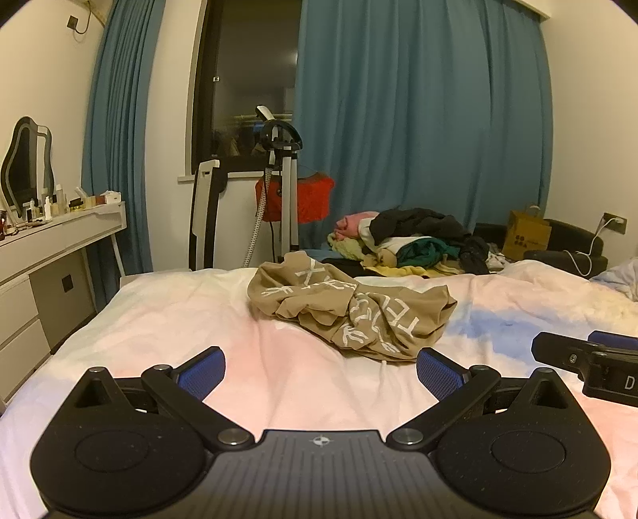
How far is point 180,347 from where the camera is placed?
1.304 ft

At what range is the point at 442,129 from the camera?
1.475 meters

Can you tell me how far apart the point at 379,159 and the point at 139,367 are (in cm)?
153.7

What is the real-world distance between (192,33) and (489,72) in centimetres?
191.0

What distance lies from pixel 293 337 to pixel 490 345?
1.093 ft

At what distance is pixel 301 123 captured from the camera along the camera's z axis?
56.09 inches

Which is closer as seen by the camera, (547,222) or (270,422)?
(270,422)

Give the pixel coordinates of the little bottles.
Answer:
(48,208)

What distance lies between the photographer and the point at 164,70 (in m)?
1.362

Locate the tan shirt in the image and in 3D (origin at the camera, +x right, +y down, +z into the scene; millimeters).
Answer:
(351,308), at (43, 49, 426)

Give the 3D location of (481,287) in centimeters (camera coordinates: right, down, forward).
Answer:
(38.3, 3.3, 63.9)

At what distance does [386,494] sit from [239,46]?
84.63 inches

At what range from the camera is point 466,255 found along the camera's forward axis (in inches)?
49.29

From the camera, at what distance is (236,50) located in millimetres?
1472

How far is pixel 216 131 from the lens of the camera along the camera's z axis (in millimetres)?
1664

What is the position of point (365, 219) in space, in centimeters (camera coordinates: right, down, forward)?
(20.4, -25.5, 138.2)

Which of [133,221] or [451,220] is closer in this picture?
[451,220]

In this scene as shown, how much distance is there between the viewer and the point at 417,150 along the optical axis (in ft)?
4.956
